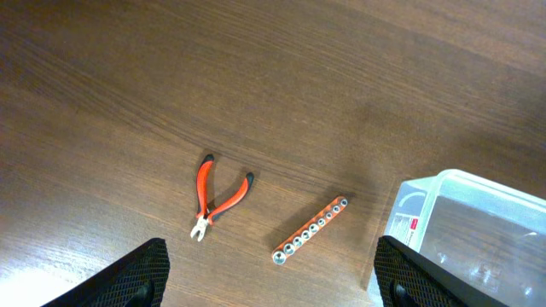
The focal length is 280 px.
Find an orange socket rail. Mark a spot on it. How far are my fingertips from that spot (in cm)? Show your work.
Where the fingertips would meet: pixel (271, 252), depth ~ 9.5 cm
Orange socket rail: pixel (317, 223), depth ~ 36.1 cm
Forward = object depth - fingertip depth = 36.1 - 9.5 = 26.6 cm
Right of the fingertips ~ 5.8 cm
Down from the fingertips ~ 5.6 cm
Straight-line distance = sqrt(forward**2 + right**2 + down**2) = sqrt(26.6**2 + 5.8**2 + 5.6**2) = 27.8 cm
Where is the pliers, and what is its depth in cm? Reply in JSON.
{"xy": [207, 217], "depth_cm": 35.5}
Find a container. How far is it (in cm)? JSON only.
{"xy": [465, 220], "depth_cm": 37.6}
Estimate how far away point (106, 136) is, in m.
0.37
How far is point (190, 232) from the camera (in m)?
0.36
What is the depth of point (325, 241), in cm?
36.6
